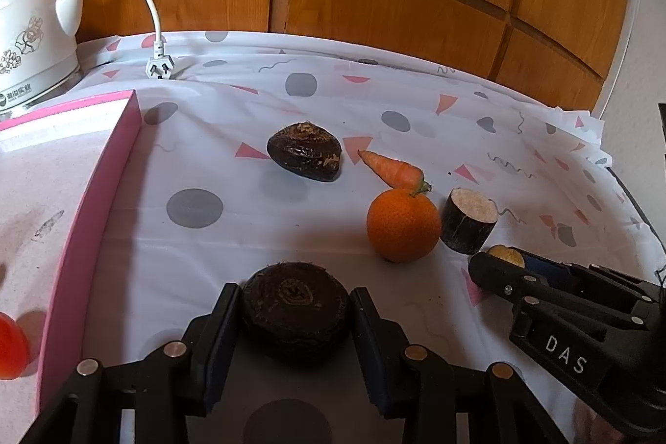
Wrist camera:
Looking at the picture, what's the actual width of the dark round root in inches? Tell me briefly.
1.5 in or so.
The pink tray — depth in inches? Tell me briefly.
Looks like 3.5 in.
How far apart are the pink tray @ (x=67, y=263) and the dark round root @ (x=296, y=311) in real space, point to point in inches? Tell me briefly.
Roughly 3.5 in.
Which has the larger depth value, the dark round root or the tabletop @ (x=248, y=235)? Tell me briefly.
Probably the tabletop.
